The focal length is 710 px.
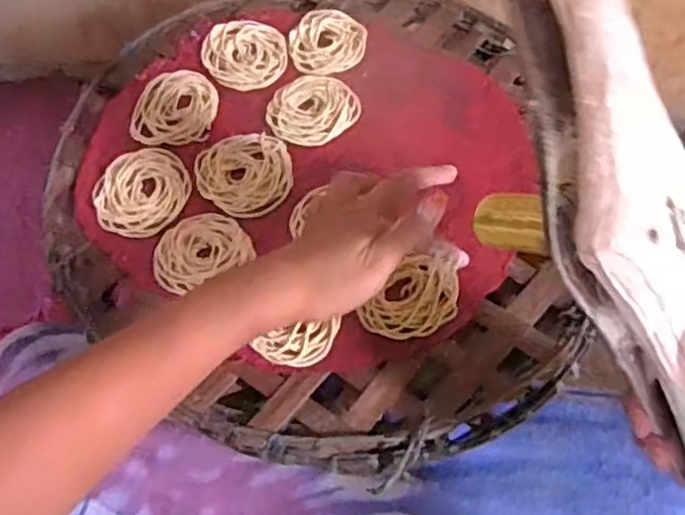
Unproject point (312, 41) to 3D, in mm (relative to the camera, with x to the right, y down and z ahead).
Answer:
(-26, -185, 606)

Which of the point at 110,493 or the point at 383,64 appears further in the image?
the point at 383,64

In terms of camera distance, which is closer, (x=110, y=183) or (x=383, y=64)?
(x=110, y=183)

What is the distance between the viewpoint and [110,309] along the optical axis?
49.8 cm

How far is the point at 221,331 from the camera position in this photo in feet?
1.26

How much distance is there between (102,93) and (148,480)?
31.1 cm

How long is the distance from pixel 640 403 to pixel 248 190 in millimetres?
305

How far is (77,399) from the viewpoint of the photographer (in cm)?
35.2

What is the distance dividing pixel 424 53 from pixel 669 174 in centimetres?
31.5

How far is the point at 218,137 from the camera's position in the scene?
1.848 feet

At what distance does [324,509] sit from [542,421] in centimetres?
18.0

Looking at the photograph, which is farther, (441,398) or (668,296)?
(441,398)

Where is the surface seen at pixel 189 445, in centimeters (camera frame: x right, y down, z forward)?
(-11.6, 14.3, 53.8)

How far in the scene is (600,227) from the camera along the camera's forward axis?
319mm

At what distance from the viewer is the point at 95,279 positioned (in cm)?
50.3

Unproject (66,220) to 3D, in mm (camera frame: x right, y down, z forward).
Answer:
(-207, -28, 530)

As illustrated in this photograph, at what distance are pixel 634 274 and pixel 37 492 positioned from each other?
0.996 ft

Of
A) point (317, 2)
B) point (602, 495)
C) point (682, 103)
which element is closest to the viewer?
point (602, 495)

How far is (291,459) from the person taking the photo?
1.492 feet

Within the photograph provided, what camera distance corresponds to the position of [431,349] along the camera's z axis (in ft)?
1.56

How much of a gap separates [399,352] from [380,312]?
0.097 feet

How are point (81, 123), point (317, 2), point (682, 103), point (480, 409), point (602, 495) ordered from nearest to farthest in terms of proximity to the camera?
1. point (480, 409)
2. point (602, 495)
3. point (81, 123)
4. point (317, 2)
5. point (682, 103)

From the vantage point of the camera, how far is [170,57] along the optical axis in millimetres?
604
